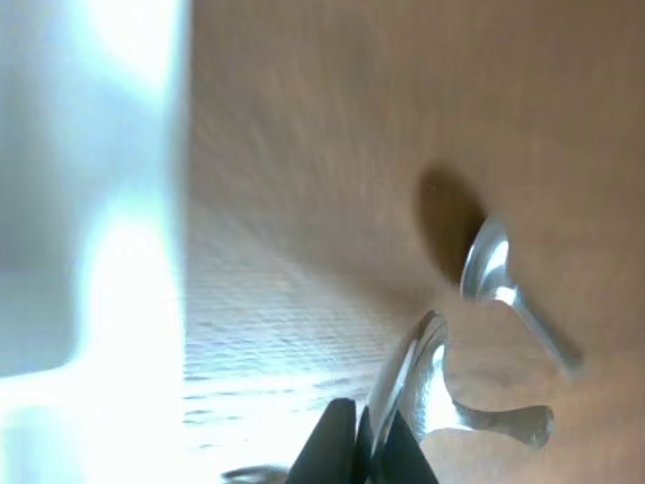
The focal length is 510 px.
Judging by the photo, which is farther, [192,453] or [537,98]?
[537,98]

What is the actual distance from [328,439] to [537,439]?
0.31 m

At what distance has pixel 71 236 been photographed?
155 mm

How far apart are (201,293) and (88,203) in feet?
0.16

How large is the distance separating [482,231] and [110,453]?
19.0 centimetres

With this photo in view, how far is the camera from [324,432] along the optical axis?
78 mm

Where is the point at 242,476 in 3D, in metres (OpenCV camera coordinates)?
(-0.032, 0.094, 0.207)

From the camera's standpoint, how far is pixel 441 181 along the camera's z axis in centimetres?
23.5

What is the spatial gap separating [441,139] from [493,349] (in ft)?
0.42

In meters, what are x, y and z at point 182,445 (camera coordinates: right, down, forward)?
(-0.051, 0.074, 0.190)

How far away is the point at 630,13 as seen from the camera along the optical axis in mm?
294

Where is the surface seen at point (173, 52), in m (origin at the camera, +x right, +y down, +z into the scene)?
(-0.046, -0.059, 0.160)

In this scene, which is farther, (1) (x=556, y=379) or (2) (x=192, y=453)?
(1) (x=556, y=379)

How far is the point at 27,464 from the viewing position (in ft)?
0.53

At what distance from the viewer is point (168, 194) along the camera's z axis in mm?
169

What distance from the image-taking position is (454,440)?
0.924 feet

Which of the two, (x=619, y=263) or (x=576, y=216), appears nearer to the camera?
(x=576, y=216)

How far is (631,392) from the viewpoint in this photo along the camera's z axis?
40.4 centimetres

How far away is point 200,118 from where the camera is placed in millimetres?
169

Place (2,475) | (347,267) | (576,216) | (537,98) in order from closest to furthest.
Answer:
1. (2,475)
2. (347,267)
3. (537,98)
4. (576,216)

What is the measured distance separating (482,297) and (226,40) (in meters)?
0.18

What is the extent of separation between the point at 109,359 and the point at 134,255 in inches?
1.37

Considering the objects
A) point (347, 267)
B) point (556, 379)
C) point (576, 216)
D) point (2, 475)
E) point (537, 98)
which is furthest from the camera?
point (556, 379)
